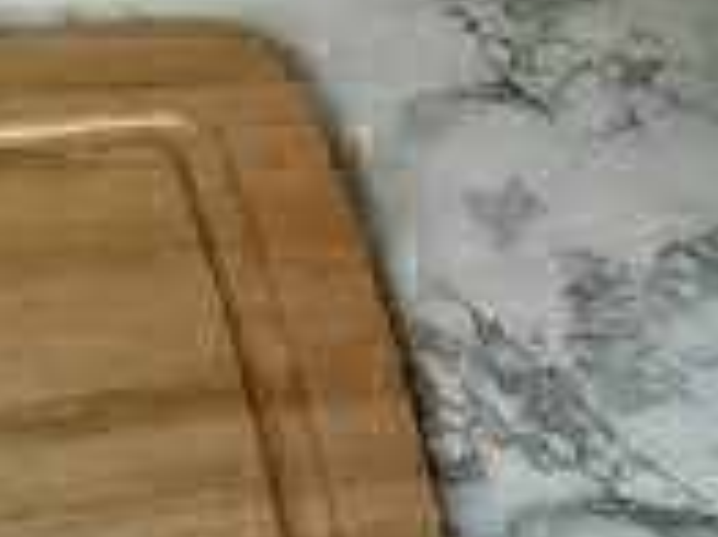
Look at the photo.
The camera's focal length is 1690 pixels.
Find the depth of the point at (474, 293). (Unit: centimeters) Round it. Tell me briefly. Answer: The depth of the point at (474, 293) is 31 cm.
I'd like to know the distance between the point at (24, 200) and the point at (8, 24). (Unit: centimeters) Round it. Tell me briefly. Answer: Going straight from the point at (24, 200) to the point at (8, 24) covers 4 cm.
Could you tell me how far apart the point at (57, 161) and the point at (605, 501) really are (centimeters)? Round it. Tell me briefly. Answer: The point at (57, 161) and the point at (605, 501) sit about 11 cm from each other.
Find the distance between the point at (24, 200) and the camera. (Unit: centimeters) Round it. Tell me briefly. Answer: Seen from the camera, the point at (24, 200) lies at a depth of 30 cm.
